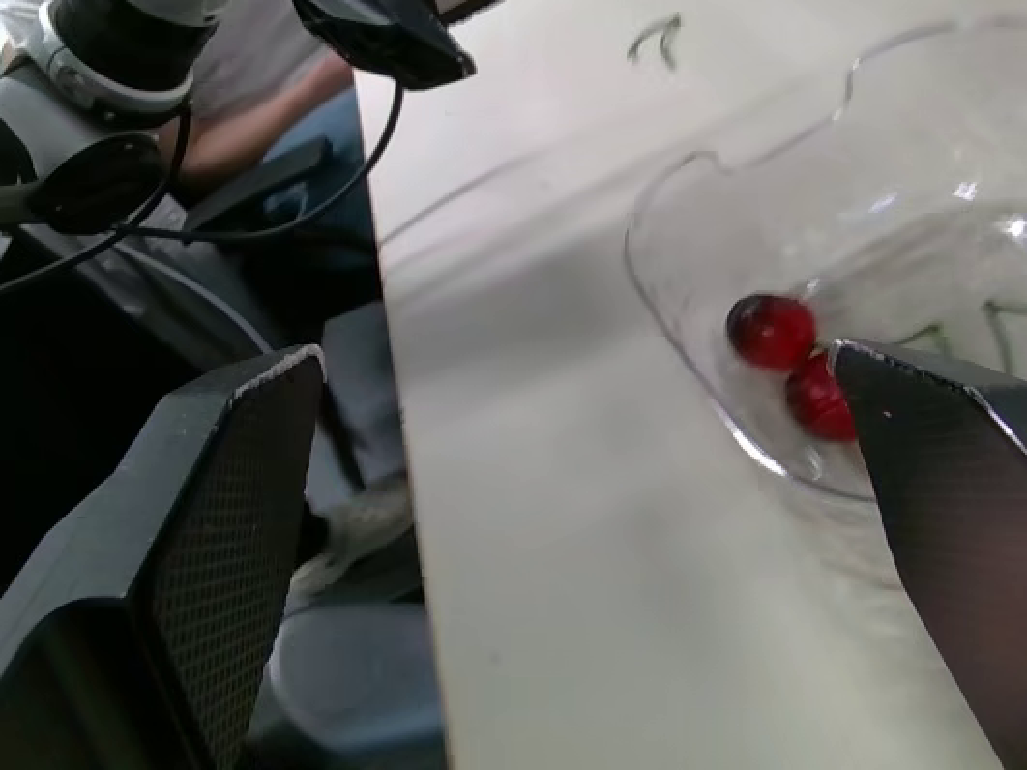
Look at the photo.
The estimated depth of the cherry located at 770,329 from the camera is 27 cm.
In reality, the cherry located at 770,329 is 3 cm wide.
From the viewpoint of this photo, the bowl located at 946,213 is 29 cm away.
